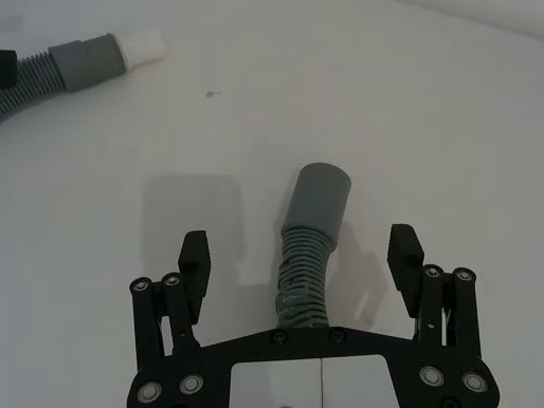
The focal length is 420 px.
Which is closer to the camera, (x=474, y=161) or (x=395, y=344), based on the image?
(x=395, y=344)

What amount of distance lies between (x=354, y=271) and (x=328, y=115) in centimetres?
10.4

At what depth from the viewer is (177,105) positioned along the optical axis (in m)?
0.257

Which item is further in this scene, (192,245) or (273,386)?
(192,245)

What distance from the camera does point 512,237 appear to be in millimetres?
230

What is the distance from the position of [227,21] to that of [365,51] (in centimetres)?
10.4

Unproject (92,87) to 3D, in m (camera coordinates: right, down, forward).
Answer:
(-0.111, -0.073, 0.258)

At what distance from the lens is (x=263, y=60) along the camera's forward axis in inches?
11.16

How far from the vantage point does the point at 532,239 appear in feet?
0.755

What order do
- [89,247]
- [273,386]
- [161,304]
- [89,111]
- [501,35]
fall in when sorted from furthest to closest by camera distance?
[501,35] → [89,111] → [89,247] → [161,304] → [273,386]

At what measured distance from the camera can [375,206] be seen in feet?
0.764

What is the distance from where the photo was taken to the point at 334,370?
108 millimetres

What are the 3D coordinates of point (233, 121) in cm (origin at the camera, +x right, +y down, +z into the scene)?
(-2.3, -5.1, 25.4)

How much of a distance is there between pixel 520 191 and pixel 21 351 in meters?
0.276

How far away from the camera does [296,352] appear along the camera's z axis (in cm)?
11.4

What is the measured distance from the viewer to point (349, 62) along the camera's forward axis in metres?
0.289

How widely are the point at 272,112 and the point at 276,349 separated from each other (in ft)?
0.574

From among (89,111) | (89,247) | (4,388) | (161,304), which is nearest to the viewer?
(161,304)

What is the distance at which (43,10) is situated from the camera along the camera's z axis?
0.963 feet

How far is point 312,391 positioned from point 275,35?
258 mm

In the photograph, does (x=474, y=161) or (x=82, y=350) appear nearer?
(x=82, y=350)

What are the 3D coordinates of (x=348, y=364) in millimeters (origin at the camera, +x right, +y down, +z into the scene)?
(20, 42, 109)

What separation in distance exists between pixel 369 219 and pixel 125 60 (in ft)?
0.588
